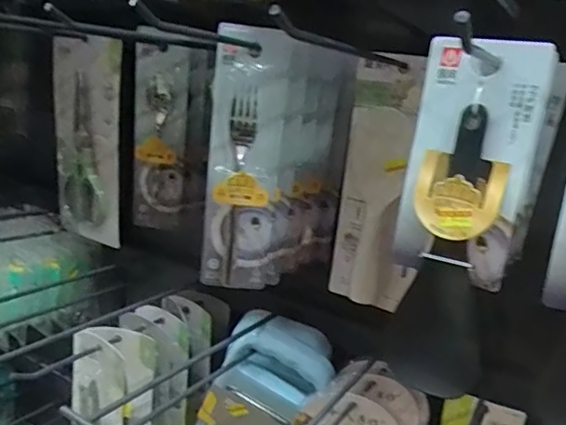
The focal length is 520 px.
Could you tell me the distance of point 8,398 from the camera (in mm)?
932

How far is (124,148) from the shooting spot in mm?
665

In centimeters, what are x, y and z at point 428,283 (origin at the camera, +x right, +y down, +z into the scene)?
(10.2, 5.0, 36.6)

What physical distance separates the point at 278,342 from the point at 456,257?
1.000 feet

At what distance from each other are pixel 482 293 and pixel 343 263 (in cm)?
25.0

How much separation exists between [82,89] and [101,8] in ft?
0.438

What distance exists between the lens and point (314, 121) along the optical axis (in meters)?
0.531

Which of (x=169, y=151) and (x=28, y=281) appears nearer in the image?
(x=169, y=151)

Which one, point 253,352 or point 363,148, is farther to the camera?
point 253,352

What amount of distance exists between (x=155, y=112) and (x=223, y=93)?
0.189 metres

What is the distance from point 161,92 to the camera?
0.612m

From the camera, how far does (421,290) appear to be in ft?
1.215

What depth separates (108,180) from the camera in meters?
0.681

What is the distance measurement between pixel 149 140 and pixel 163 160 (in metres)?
0.032

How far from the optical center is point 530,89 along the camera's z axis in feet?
1.058

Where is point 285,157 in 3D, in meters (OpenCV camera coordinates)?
(0.002, -0.053, 0.498)

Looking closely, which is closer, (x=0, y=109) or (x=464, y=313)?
(x=464, y=313)

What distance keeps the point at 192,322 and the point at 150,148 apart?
238mm

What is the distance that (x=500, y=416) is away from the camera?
0.549 meters

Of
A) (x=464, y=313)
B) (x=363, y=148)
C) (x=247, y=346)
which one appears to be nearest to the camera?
(x=464, y=313)

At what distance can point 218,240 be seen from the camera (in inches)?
20.15

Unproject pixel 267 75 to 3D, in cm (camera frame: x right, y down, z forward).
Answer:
(-1.4, -12.1, 46.1)

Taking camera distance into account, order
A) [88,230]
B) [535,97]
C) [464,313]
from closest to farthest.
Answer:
[535,97]
[464,313]
[88,230]
